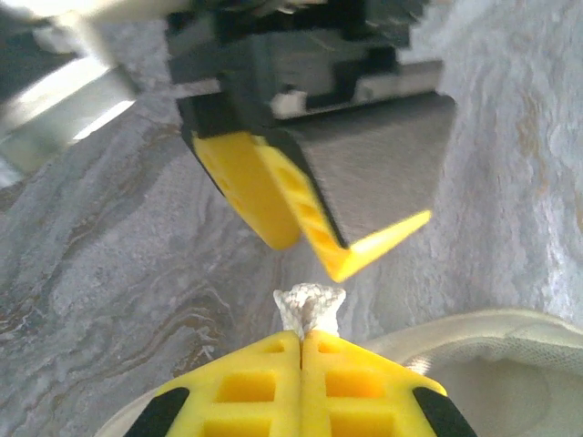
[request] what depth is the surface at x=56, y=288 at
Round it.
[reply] 0.26 meters
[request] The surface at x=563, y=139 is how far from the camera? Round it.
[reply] 0.22 meters
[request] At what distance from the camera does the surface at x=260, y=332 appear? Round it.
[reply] 0.22 meters
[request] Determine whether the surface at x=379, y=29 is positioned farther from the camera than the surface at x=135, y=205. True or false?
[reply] False
